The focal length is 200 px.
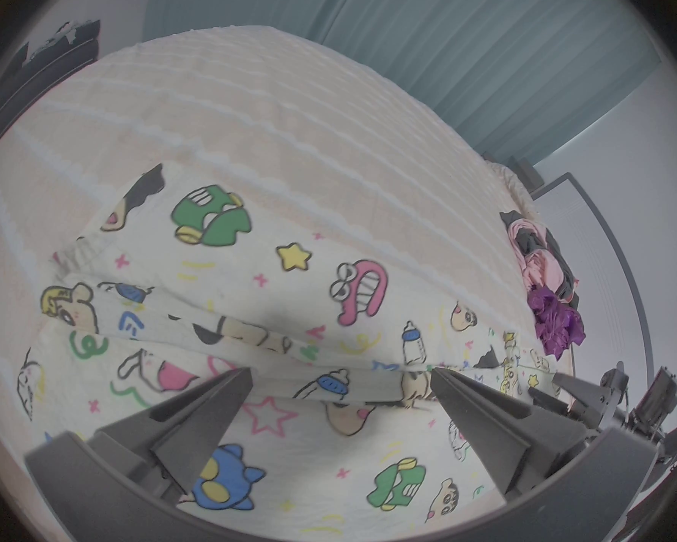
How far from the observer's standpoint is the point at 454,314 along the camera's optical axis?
175mm

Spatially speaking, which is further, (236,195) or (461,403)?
(236,195)

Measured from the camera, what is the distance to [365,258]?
16.0 cm

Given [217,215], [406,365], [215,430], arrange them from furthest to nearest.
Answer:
[406,365]
[217,215]
[215,430]

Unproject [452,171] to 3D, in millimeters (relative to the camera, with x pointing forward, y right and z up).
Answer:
(407, 274, 242)

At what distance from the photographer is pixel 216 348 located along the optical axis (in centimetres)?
7.8

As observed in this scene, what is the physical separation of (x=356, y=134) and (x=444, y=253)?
210 millimetres

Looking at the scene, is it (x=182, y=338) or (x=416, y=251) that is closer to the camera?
(x=182, y=338)

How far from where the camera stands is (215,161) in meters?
0.135

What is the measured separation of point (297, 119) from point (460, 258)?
0.913ft

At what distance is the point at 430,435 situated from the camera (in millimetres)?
107

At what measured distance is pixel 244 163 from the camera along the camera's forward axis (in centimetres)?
14.8

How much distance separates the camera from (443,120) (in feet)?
3.352

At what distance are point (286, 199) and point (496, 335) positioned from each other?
27.8cm

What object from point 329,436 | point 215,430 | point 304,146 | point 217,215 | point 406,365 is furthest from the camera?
point 304,146

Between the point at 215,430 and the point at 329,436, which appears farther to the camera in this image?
the point at 329,436

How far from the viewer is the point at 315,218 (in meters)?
0.157

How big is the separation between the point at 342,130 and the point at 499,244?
40.3 cm

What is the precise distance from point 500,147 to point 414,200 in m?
1.625

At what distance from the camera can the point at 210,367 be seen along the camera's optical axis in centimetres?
7.4

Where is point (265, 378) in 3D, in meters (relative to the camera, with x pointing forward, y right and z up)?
(0.083, -0.035, -0.051)

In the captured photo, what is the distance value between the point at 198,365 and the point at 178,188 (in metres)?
0.110

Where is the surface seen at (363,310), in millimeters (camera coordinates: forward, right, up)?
(139, 18, -28)
